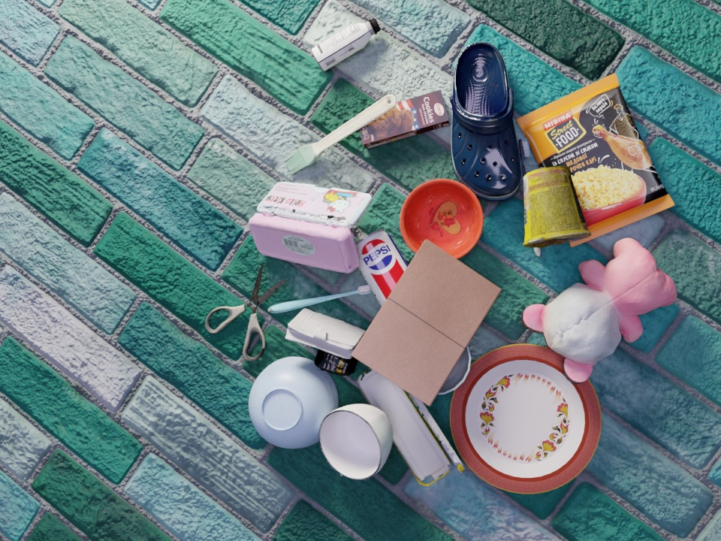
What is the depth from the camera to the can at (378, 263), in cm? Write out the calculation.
Edge pixels: (363, 238), (394, 287)
Real size across the line of sight ~ 9.3 cm
Size in the image = sqrt((394 - 363)**2 + (287 - 238)**2) = 58 px
Focal length ~ 690 px
Depth = focal length * real size / size in the image = 690 * 9.3 / 58 = 110.6 cm
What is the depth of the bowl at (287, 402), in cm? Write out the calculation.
Edge pixels: (293, 356), (293, 449)
Real size across the line of sight ~ 14.8 cm
Size in the image = 449 - 356 = 93 px
Depth = focal length * real size / size in the image = 690 * 14.8 / 93 = 109.8 cm
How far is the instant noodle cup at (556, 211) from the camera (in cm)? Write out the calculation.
Edge pixels: (556, 165), (556, 243)
Real size across the line of sight ~ 11.6 cm
Size in the image = 243 - 165 = 78 px
Depth = focal length * real size / size in the image = 690 * 11.6 / 78 = 102.6 cm
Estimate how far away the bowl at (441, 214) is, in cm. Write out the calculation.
Edge pixels: (399, 218), (483, 218)
Real size across the line of sight ~ 13.3 cm
Size in the image = 483 - 399 = 84 px
Depth = focal length * real size / size in the image = 690 * 13.3 / 84 = 109.2 cm
